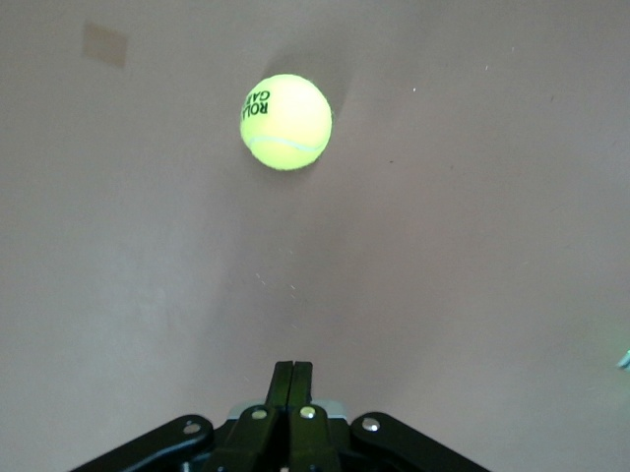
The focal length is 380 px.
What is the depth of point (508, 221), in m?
0.376
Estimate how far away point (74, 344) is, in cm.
38.3
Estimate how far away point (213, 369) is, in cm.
41.3
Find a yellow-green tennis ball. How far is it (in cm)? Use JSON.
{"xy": [285, 113], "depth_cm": 25.7}
